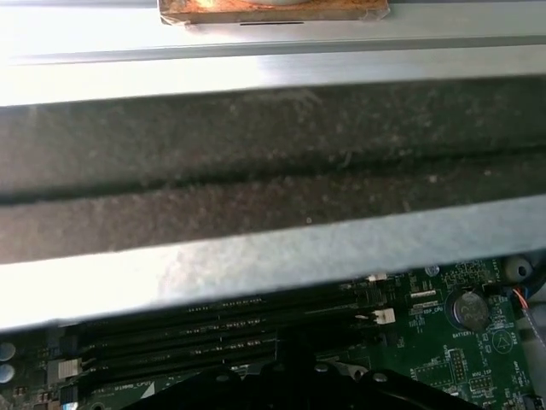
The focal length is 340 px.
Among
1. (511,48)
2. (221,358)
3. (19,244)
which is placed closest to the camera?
(19,244)

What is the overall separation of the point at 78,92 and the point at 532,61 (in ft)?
1.050

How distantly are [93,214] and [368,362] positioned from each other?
0.176 meters

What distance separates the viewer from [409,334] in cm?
17.9

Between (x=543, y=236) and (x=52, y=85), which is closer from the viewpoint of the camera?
(x=543, y=236)

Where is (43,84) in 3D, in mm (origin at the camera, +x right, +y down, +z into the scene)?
(-140, -75, 203)

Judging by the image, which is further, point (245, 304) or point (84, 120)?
point (245, 304)

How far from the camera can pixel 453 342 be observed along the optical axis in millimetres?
181

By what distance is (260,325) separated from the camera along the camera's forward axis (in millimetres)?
168

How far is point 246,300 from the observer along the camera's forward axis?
0.170 metres

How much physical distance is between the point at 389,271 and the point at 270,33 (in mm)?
233

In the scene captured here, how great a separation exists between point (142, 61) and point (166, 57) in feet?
0.049

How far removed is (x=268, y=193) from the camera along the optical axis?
0.100 ft

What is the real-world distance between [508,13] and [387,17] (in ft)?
0.328

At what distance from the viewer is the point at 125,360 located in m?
0.158

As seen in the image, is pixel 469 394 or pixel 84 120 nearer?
pixel 84 120

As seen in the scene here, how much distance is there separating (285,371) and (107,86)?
19.4 centimetres

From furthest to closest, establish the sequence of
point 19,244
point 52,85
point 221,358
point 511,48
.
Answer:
1. point 511,48
2. point 52,85
3. point 221,358
4. point 19,244

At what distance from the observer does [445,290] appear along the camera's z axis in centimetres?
18.6

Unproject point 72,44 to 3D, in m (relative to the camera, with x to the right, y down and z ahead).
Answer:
(-0.126, -0.103, 0.210)

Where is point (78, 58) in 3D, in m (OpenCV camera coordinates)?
(-0.122, -0.094, 0.209)

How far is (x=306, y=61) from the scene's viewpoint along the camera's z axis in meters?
0.228

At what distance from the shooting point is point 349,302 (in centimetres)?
16.8
